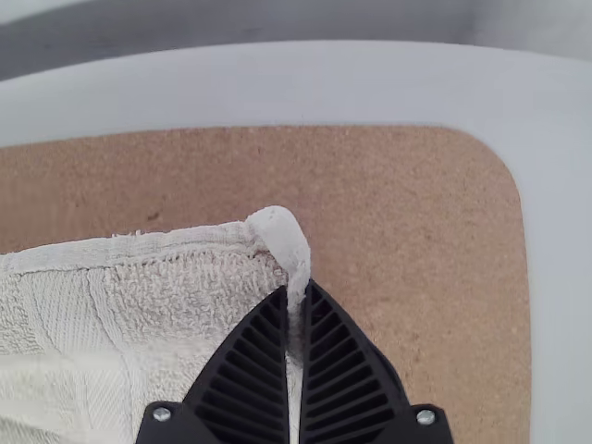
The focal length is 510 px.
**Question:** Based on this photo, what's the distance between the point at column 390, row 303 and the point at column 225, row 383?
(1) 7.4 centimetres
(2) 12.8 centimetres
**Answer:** (2)

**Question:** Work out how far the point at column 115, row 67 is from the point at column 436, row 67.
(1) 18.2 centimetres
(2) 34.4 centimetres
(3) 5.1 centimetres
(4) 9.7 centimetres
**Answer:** (1)

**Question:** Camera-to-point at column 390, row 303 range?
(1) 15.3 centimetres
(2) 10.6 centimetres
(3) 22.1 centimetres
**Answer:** (3)

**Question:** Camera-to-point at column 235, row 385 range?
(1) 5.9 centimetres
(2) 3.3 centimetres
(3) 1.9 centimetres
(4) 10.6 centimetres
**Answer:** (4)

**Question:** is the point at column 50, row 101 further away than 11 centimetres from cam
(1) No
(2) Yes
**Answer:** (2)

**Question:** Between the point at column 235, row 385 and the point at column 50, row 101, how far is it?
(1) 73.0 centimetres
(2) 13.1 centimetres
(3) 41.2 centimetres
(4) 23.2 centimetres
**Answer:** (4)

